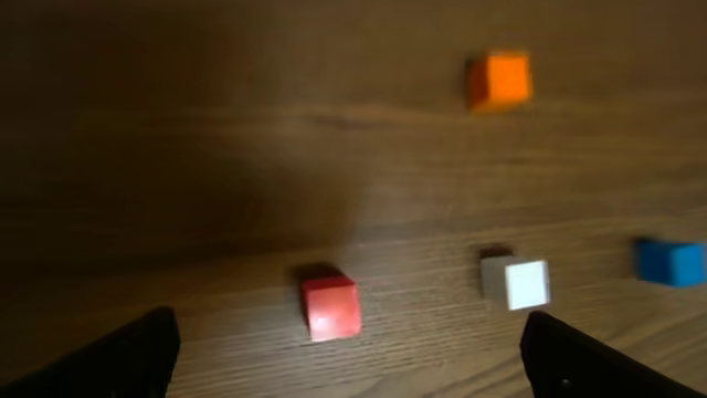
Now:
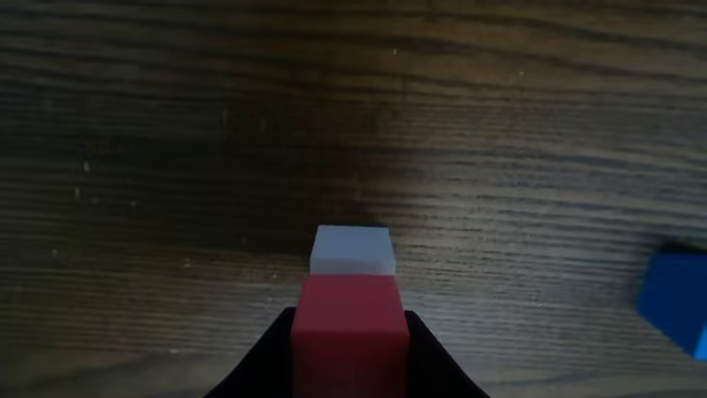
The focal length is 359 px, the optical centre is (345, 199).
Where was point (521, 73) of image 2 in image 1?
[562, 166]
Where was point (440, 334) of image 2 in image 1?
[560, 317]
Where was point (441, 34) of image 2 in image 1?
[526, 154]
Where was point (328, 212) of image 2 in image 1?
[490, 252]
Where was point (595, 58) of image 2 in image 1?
[589, 156]
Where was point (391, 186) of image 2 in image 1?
[518, 231]
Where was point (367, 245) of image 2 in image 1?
[528, 260]
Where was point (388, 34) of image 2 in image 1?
[504, 156]
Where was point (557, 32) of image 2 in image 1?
[571, 147]
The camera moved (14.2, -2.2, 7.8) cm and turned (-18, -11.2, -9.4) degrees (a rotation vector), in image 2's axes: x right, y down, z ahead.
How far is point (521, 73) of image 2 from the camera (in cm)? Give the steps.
In image 1: (562, 166)
Lens distortion: small
Without the rotation = (562, 166) rotated by (18, 11.2, 9.4) degrees = (708, 82)
Disparity in x = 708 - 521 = 187 px
Pixels from centre = 708 - 345 = 363 px
Depth = (focal length · move right - pixels from centre · move ahead) / disparity = (359 · 14.2 - 363 · 7.8) / 187 = (5097.8 - 2831.4) / 187 = 2266.4 / 187 = 12.1 cm
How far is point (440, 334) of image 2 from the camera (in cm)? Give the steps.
In image 1: (560, 317)
Lens distortion: small
Without the rotation = (560, 317) rotated by (18, 11.2, 9.4) degrees = (633, 250)
Disparity in x = 633 - 440 = 193 px
Pixels from centre = 633 - 345 = 288 px
Depth = (focal length · move right - pixels from centre · move ahead) / disparity = (359 · 14.2 - 288 · 7.8) / 193 = (5097.8 - 2246.4) / 193 = 2851.4 / 193 = 14.8 cm
